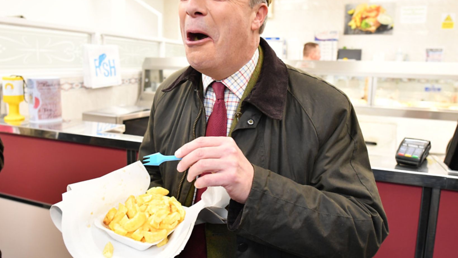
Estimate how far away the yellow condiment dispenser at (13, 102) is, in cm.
210.4
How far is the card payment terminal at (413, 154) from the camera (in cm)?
149.0
